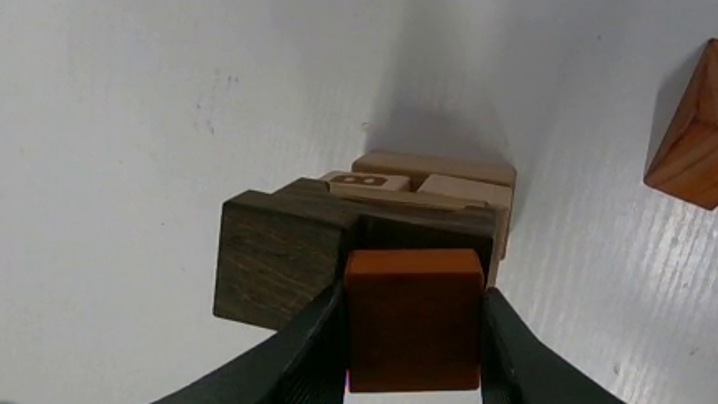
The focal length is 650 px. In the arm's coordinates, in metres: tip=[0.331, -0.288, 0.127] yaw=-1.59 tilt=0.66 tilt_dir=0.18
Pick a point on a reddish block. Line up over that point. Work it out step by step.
Reddish block: at (413, 345)
Spot straight below the gripper: (414, 296)
Gap right in the image ≈ 0.001 m
Gap up in the image ≈ -0.007 m
Image right, in the arm's axes = (cos(yaw), sin(yaw)) = (cos(-1.59), sin(-1.59)) = (-0.019, -1.000)
Image up, in the arm's axes = (-sin(yaw), cos(yaw)) = (1.000, -0.019)
Move = gap right × image right + gap up × image up = 0.001 × (-0.019, -1.000) + (-0.007) × (1.000, -0.019) = (-0.007, -0.001) m
Goal = tip + move = (0.331, -0.288) + (-0.007, -0.001) = (0.324, -0.289) m
Length of the move = √((-0.007)² + (-0.001)²) = 0.007 m
Lined up before the move (within 0.02 m)? 0.007 < 0.02, so yes
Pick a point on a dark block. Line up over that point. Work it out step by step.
Dark block: at (269, 262)
Spot straight below the gripper: (414, 296)
Gap right in the image ≈ -0.035 m
Gap up in the image ≈ 0.006 m
Image right, in the arm's axes = (cos(yaw), sin(yaw)) = (cos(-1.59), sin(-1.59)) = (-0.019, -1.000)
Image up, in the arm's axes = (-sin(yaw), cos(yaw)) = (1.000, -0.019)
Move = gap right × image right + gap up × image up = -0.035 × (-0.019, -1.000) + 0.006 × (1.000, -0.019) = (0.007, 0.035) m
Goal = tip + move = (0.331, -0.288) + (0.007, 0.035) = (0.338, -0.253) m
Length of the move = √(0.007² + 0.035²) = 0.036 m
Lined up before the move (within 0.02 m)? 0.036 ≥ 0.02, so no
